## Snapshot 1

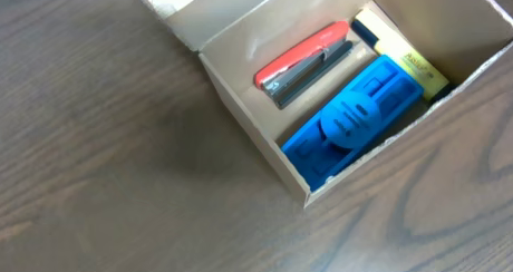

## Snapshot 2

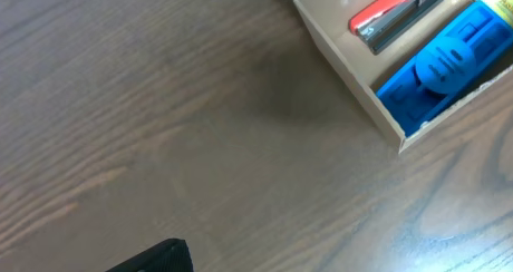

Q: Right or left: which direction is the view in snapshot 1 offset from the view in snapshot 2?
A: right
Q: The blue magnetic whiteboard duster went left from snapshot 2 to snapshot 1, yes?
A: yes
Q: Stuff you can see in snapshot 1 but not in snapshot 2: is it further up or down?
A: up
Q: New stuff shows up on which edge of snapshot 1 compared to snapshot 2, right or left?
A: right
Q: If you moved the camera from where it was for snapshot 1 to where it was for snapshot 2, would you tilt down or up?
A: down
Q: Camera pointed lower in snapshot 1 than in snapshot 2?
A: no
